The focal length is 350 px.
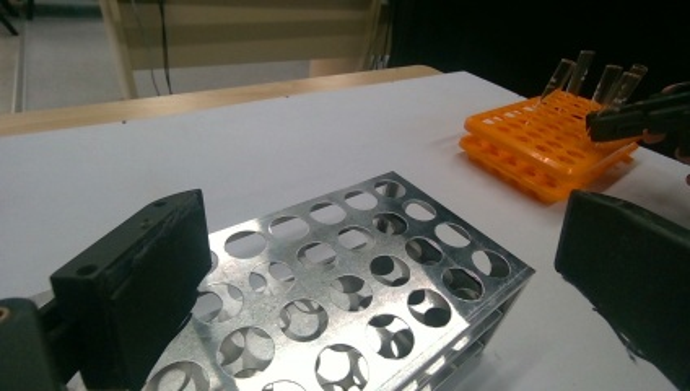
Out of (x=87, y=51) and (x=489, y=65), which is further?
(x=87, y=51)

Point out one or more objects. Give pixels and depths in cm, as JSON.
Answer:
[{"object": "orange rack", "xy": [537, 142], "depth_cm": 35.8}, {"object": "metal rack", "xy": [326, 245], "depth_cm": 16.9}]

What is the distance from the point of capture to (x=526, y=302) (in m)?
0.254

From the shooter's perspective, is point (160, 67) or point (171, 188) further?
point (160, 67)

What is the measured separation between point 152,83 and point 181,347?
1.614 metres

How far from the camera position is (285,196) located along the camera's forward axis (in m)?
0.314

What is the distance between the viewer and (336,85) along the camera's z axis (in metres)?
0.604

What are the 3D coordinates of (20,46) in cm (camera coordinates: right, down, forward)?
(-216.4, -99.4, 234.5)

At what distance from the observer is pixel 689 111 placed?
1.006 feet

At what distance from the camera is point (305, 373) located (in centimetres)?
11.9

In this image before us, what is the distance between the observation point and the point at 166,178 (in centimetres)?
31.1

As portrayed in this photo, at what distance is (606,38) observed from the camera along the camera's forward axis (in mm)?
955

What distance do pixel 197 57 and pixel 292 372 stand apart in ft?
5.381

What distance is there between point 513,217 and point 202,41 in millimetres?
1516

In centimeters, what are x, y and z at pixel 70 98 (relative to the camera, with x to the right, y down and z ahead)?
(-145.5, -51.5, 185.9)

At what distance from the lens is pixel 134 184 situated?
298mm

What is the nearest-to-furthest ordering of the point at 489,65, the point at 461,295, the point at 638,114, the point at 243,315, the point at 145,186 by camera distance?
1. the point at 243,315
2. the point at 461,295
3. the point at 145,186
4. the point at 638,114
5. the point at 489,65

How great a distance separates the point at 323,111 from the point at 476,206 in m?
0.232
